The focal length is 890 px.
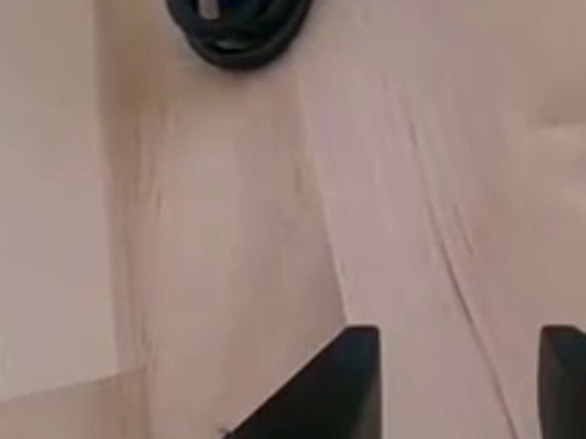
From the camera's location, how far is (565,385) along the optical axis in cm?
9.0

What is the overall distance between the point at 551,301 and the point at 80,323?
0.11 meters

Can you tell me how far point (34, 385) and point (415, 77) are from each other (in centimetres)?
11.5

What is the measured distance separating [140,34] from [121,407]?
9.9 cm

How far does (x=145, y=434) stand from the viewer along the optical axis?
0.641ft

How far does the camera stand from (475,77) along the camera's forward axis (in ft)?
0.71

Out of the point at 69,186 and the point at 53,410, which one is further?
the point at 69,186

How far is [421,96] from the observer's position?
217mm

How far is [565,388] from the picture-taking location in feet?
0.29

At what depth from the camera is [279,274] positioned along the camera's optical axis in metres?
0.20

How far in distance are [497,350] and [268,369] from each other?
0.05m

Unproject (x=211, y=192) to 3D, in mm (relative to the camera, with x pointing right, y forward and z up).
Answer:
(-19, 216, 7)

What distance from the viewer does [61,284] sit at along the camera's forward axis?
0.21 m

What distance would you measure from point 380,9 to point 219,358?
0.10 metres

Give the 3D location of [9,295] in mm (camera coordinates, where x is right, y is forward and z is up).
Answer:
(-66, 215, -18)

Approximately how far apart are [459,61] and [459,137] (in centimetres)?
2.2

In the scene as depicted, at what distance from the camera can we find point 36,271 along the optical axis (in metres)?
0.22

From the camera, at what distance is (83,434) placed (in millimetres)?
198

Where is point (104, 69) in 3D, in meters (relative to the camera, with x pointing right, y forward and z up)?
(-0.048, 0.237, 0.039)
